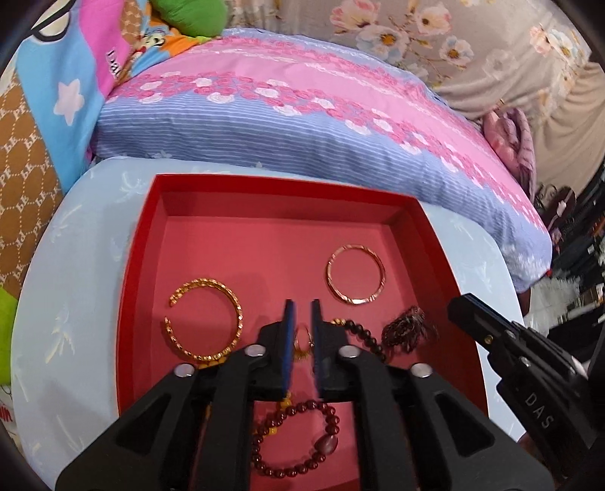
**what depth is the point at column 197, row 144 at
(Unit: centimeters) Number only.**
26

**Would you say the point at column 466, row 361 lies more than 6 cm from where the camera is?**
yes

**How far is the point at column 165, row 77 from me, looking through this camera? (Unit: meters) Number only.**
0.26

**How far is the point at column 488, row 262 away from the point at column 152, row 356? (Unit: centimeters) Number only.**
43

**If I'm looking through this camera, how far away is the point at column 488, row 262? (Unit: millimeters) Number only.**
278

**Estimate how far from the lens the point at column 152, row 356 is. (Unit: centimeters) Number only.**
12

